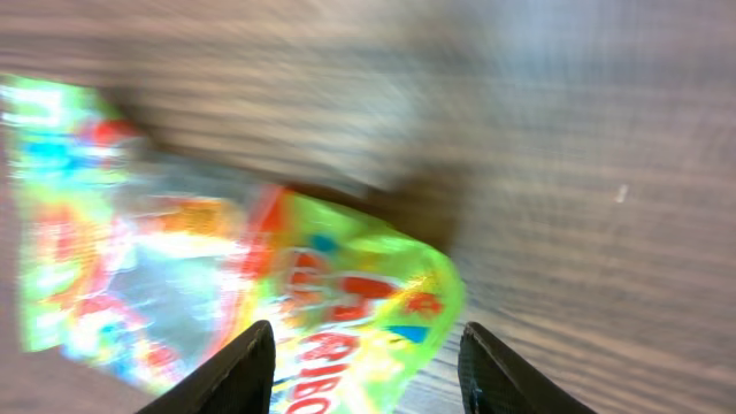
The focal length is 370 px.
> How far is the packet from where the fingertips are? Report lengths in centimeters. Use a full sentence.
The gap from the gripper tips to the packet is around 9.4 centimetres.
